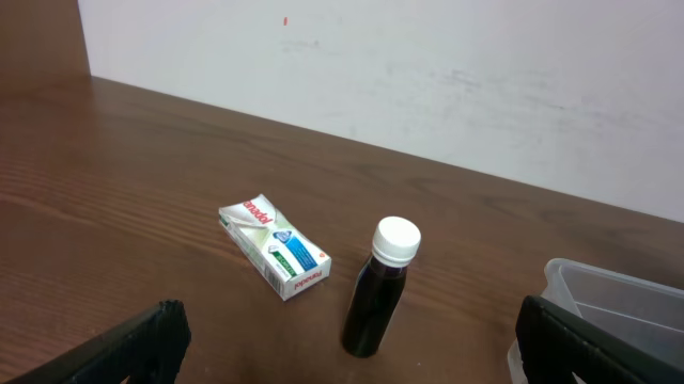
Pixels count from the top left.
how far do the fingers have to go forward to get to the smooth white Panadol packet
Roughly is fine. 17 cm
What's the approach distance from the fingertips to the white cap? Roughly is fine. 12 cm
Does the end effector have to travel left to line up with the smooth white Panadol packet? yep
